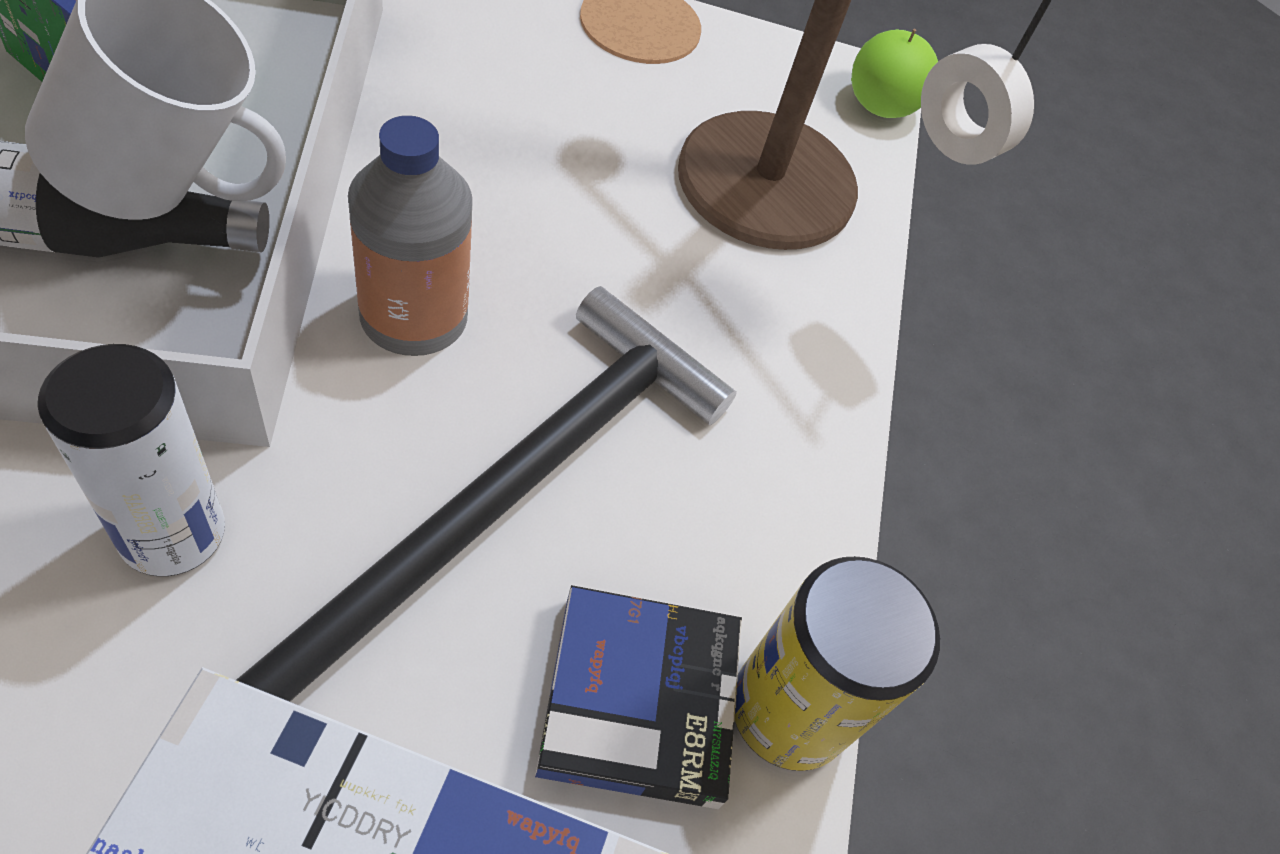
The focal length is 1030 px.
Relative to the camera, the can @ (835, 662) sits at a depth of 16.9 in.
The z-distance from the camera to the mug @ (134, 127) is 20.1 in.
The segment joining the can @ (835, 662) and the bottle @ (102, 235) has a length of 18.5 in.
